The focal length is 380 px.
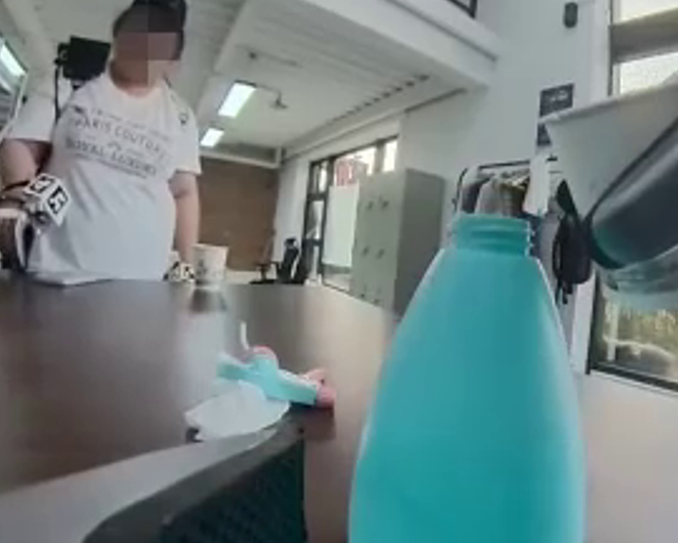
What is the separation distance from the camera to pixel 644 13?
5.752 ft

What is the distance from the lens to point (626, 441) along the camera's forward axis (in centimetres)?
21.5

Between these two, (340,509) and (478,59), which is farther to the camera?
(478,59)

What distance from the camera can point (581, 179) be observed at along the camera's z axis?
4.64 inches

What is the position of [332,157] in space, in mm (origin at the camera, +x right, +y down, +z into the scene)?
(-141, -1620, 5501)

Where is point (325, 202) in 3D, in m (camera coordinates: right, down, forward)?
(-0.217, -0.979, 5.606)

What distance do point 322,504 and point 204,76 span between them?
15.593 ft

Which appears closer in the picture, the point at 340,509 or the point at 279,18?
the point at 340,509

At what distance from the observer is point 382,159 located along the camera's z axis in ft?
14.731

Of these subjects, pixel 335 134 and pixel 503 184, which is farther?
pixel 335 134

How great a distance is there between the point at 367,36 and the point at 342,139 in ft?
8.682

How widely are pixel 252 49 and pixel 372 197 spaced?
1808mm

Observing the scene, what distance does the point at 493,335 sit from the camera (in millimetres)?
92

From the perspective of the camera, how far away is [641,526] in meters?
0.130

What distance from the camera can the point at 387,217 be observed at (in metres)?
3.228

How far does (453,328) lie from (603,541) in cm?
14.7

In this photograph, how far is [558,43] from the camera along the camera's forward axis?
2154mm

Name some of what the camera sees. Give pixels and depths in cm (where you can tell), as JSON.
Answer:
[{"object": "person", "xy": [116, 162]}, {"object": "bottle", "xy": [470, 426], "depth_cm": 8.7}]
